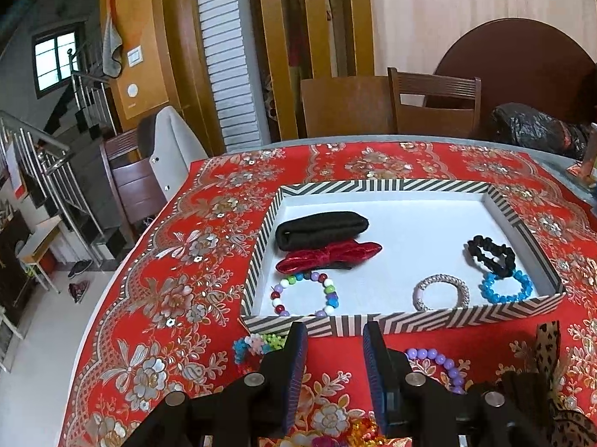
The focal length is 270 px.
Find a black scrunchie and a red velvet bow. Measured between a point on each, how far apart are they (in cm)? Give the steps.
Black scrunchie: pixel (318, 230), depth ≈ 30.1 cm
Red velvet bow: pixel (344, 253), depth ≈ 27.9 cm
Offset across the image ≈ 4.0 cm
Depth offset = 30.1 - 27.9 = 2.2 cm
Distance = √(offset across the image² + depth offset²) = √(4.0² + 2.2²) = 4.6 cm
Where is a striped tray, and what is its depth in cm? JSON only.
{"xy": [394, 323], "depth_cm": 21.7}
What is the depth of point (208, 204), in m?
0.439
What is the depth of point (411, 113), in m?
0.856
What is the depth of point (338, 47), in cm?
83.9
